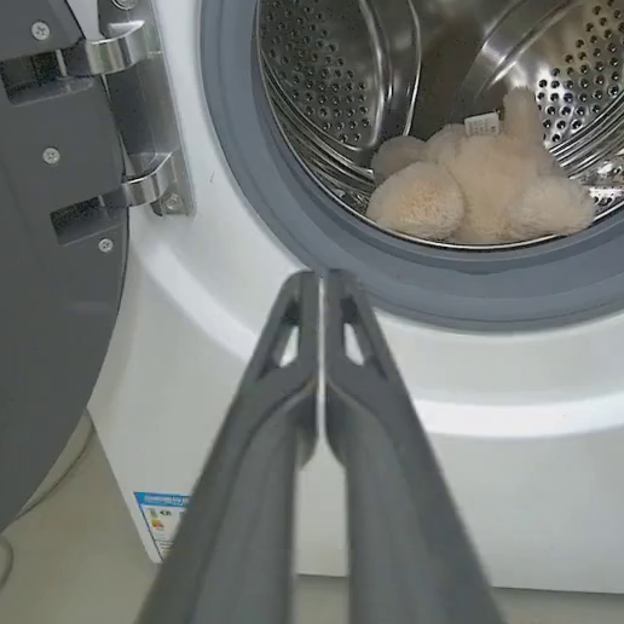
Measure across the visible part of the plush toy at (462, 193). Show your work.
Actual span ≈ 15.8 cm
Opposite edges: (381, 227), (552, 157)
Span in the image = √((552 − 381)² + (227 − 157)²) = 185 px
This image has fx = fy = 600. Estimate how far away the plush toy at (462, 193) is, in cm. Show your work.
Depth = focal length × actual span / span in the image = 600 × 15.8 / 185 = 51.2 cm
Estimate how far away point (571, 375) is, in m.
0.41
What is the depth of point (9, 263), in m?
0.29
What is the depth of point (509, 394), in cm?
43.0
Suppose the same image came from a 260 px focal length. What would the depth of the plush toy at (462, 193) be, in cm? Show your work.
Depth = focal length × actual span / span in the image = 260 × 15.8 / 185 = 22.2 cm
